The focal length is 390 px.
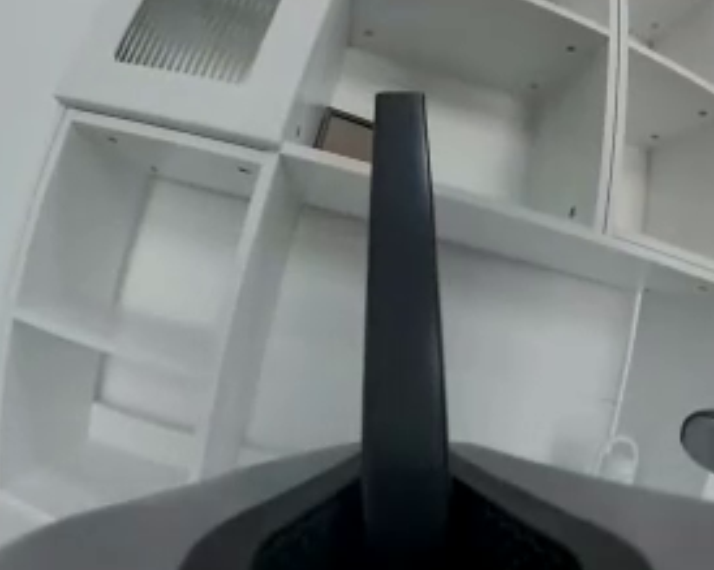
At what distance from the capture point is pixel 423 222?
10.3 centimetres

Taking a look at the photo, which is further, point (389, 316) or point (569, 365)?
point (569, 365)

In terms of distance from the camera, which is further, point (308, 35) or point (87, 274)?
point (87, 274)

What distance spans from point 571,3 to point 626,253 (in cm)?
51.2

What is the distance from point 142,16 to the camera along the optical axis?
0.40 meters

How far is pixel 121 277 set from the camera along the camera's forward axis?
0.65 meters

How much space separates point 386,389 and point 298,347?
0.60 metres

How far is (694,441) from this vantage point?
156mm

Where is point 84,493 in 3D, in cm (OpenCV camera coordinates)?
(-37.9, 29.2, 46.6)

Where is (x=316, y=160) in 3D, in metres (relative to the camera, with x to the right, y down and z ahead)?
(-0.045, -0.135, 0.413)

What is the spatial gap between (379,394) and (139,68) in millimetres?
483

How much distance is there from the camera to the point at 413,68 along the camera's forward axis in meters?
0.66

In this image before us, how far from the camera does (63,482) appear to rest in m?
0.47

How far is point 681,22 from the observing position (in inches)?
22.70

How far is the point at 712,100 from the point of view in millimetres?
457

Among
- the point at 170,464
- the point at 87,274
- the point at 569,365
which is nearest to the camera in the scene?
the point at 87,274

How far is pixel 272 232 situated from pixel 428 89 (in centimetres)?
41.8

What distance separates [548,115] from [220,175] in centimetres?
55.7

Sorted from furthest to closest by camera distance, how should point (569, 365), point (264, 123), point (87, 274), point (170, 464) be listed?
point (569, 365) > point (170, 464) > point (87, 274) > point (264, 123)

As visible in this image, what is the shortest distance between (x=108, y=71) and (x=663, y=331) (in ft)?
3.10

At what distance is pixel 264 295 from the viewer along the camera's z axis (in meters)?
0.55

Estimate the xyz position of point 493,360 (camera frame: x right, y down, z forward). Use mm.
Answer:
(246, 140, 684)
